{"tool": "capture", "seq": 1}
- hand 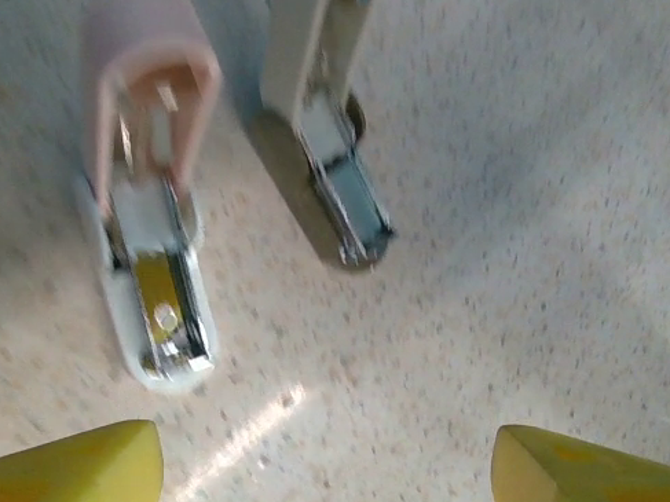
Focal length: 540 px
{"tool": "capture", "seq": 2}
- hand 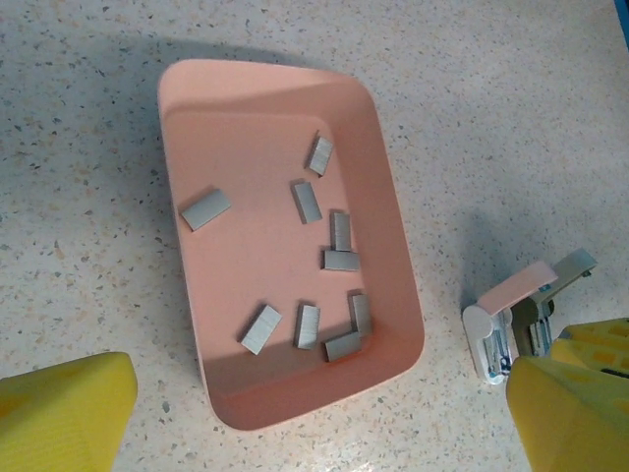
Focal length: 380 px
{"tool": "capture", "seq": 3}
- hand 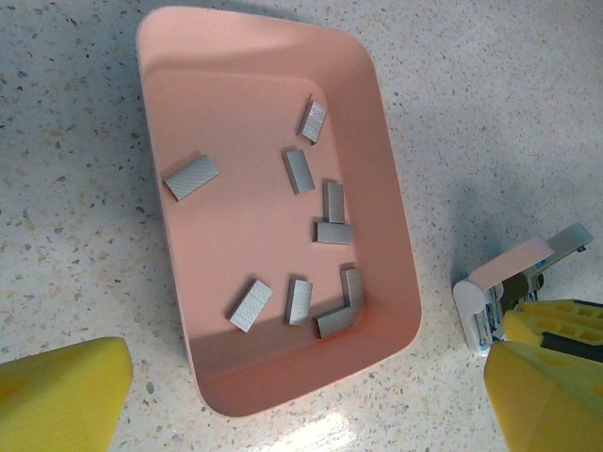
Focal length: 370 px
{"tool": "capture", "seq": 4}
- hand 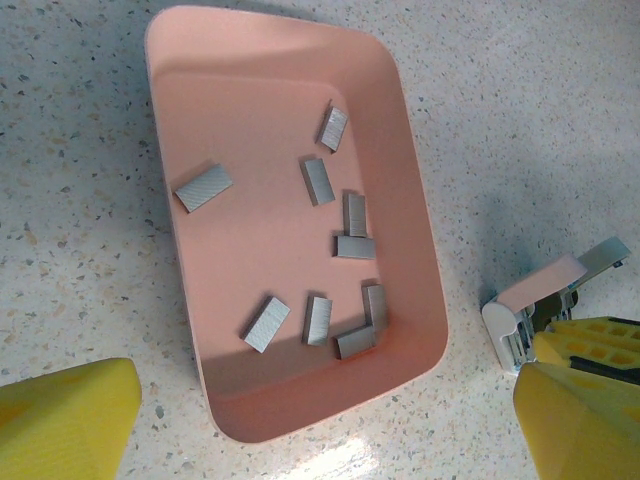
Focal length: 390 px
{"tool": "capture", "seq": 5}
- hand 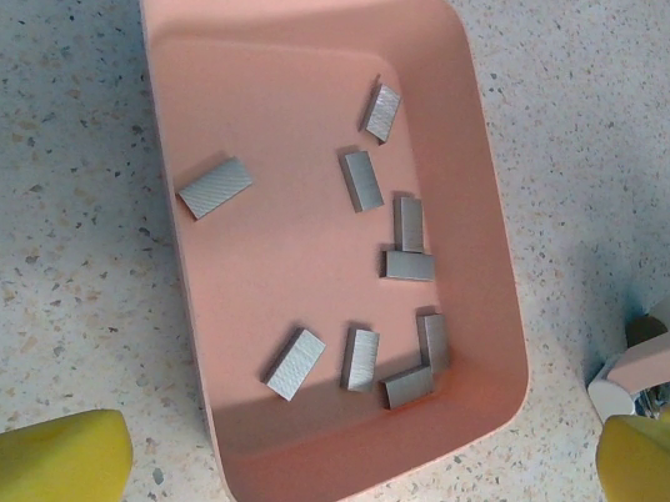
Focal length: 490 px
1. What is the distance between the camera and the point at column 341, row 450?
184 mm
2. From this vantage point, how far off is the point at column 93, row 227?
171 mm
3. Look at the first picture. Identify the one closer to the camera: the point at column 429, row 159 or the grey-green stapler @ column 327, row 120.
The grey-green stapler @ column 327, row 120
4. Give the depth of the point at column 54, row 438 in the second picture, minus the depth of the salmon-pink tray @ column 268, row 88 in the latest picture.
-138 mm
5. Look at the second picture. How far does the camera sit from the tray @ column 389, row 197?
236 mm
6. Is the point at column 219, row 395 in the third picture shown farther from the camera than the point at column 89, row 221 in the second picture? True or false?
False
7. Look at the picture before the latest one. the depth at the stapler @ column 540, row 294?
250 mm
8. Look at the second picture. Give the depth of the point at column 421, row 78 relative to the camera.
333 mm
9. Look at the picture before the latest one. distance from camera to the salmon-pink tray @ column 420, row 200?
210 mm
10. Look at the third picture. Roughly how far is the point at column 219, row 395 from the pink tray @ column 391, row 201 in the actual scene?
137 mm
